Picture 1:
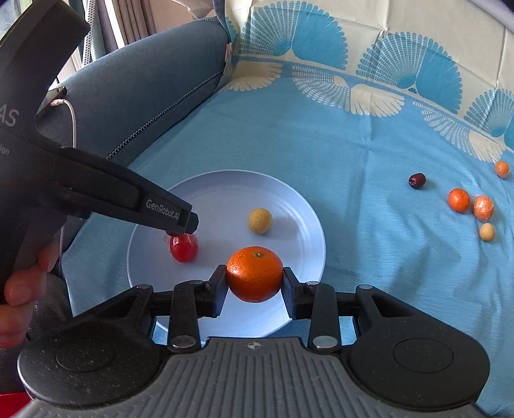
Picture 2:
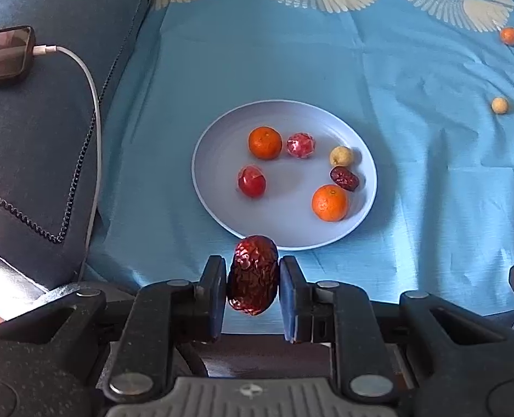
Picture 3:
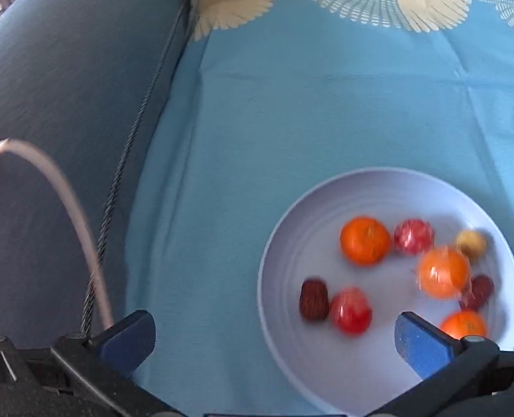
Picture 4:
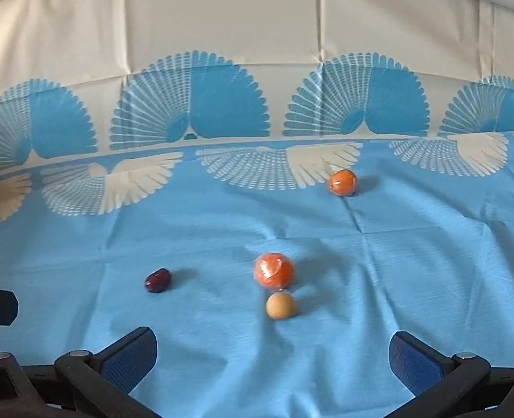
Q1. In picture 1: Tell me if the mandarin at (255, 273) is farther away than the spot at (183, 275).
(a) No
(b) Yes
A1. (a) No

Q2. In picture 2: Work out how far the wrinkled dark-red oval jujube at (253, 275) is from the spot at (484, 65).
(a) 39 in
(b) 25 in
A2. (b) 25 in

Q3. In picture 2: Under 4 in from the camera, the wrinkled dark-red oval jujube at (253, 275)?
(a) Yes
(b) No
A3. (b) No

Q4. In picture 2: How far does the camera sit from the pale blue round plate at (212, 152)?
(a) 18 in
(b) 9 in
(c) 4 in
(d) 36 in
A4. (a) 18 in

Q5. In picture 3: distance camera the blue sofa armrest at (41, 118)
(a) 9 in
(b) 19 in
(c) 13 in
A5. (a) 9 in

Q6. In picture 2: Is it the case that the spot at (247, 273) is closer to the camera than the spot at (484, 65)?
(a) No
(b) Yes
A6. (b) Yes

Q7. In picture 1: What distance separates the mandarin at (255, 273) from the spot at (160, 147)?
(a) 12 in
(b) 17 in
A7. (a) 12 in

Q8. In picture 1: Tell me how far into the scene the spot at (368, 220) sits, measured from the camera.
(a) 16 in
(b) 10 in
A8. (b) 10 in

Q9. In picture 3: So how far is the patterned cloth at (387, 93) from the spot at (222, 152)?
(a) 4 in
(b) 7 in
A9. (b) 7 in

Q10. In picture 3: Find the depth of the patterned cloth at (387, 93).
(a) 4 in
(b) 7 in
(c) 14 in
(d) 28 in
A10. (c) 14 in

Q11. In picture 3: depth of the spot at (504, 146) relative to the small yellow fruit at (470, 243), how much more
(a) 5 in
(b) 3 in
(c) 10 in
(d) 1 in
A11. (b) 3 in

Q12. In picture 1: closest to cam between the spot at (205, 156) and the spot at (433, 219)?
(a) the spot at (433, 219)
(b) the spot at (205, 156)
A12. (a) the spot at (433, 219)

